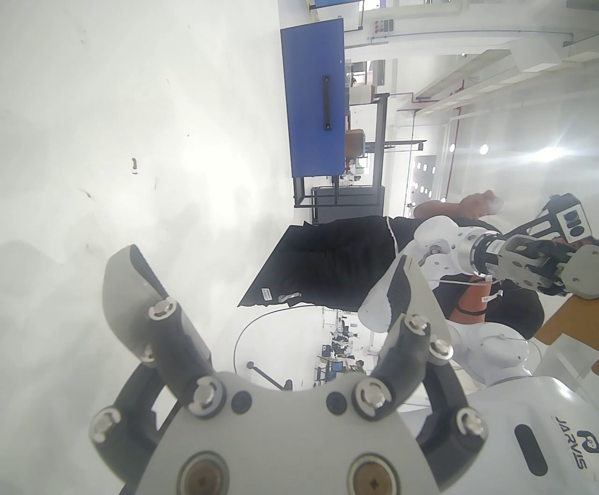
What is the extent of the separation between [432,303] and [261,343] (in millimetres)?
2410

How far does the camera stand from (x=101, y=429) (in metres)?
0.058

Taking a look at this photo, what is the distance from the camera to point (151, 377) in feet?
0.251

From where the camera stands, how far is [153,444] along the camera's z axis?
62 millimetres

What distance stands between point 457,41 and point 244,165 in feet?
20.421

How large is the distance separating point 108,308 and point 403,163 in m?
6.935

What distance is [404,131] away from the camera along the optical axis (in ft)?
20.166

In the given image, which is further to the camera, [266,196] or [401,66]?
[401,66]

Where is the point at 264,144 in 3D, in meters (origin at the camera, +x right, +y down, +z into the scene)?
(-0.051, -0.197, 0.425)

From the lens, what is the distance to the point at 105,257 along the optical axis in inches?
5.61

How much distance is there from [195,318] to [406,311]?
0.211m

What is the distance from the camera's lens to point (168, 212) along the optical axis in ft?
0.649

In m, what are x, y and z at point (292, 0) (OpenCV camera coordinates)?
(0.018, -3.438, 2.886)

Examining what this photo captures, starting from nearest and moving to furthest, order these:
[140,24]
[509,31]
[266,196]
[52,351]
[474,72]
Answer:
[52,351] → [140,24] → [266,196] → [509,31] → [474,72]

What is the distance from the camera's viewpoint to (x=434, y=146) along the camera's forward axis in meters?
6.072

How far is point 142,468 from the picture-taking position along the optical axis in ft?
0.177

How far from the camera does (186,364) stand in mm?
67

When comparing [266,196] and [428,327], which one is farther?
[266,196]

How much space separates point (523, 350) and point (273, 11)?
909 millimetres

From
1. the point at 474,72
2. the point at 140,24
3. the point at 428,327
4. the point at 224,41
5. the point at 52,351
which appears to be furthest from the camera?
the point at 474,72

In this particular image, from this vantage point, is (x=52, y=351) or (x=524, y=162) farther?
(x=524, y=162)

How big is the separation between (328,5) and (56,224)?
573.2 centimetres

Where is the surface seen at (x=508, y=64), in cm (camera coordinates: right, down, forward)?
(461.2, -386.6, 417.2)
